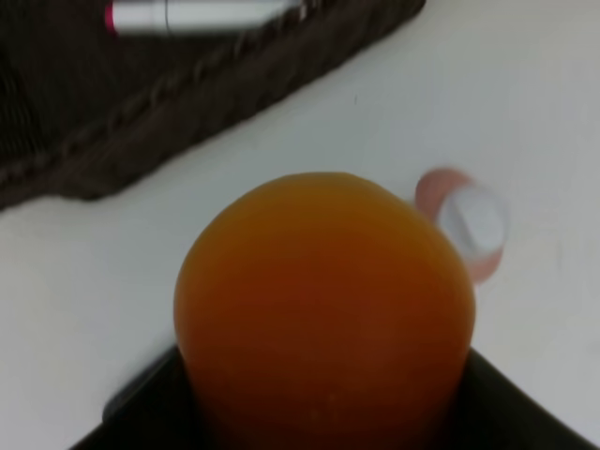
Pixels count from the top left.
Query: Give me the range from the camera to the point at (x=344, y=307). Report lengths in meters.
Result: around 0.084 meters
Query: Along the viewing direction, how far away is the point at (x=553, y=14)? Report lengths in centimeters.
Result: around 34.7 centimeters
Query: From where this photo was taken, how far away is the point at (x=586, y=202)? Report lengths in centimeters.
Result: around 32.7 centimeters
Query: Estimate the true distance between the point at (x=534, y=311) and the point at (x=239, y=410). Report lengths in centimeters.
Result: around 26.8 centimeters
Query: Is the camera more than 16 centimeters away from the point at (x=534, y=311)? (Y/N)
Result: Y
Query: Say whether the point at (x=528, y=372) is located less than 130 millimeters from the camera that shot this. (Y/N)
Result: N
